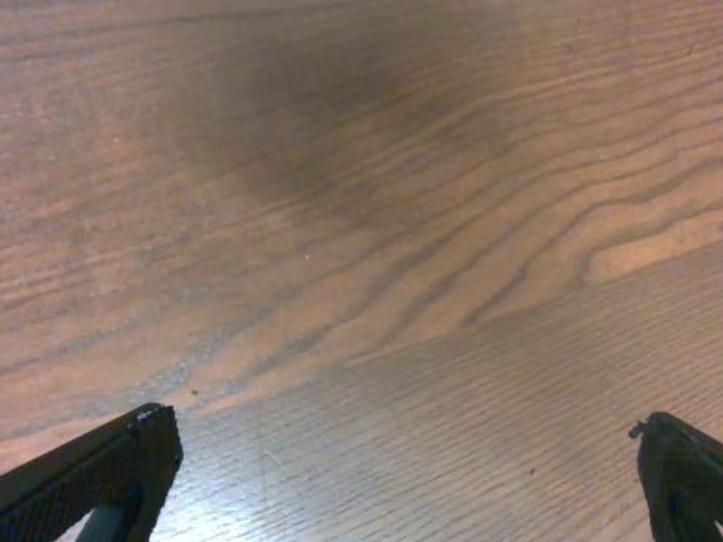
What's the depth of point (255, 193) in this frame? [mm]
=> Approx. 257 mm
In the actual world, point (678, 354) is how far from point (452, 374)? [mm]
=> Approx. 141 mm
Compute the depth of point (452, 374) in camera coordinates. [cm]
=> Approx. 26.0 cm
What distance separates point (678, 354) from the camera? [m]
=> Approx. 0.276 m
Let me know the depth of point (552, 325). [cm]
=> Approx. 26.8 cm
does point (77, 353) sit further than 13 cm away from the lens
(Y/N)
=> Y
